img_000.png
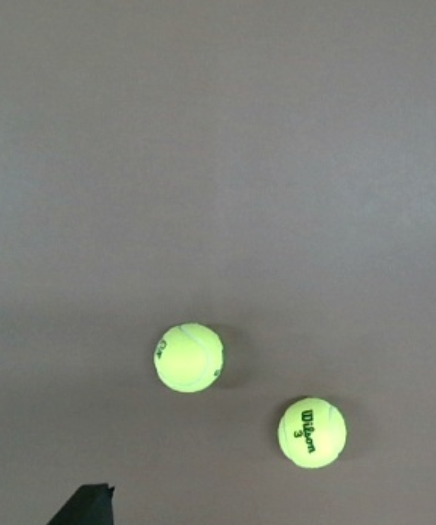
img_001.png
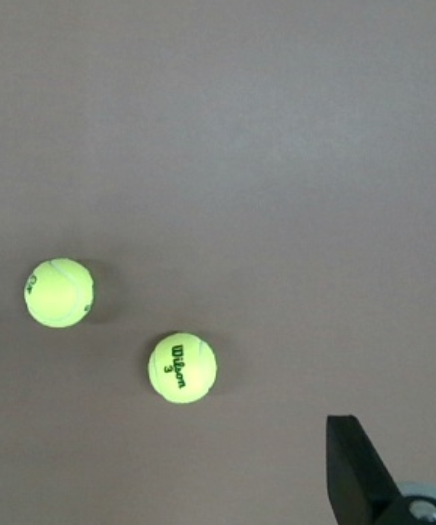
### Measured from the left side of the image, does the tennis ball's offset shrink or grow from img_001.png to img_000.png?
grow

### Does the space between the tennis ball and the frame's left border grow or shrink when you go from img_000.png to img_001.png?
shrink

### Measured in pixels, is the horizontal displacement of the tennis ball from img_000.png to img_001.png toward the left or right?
left

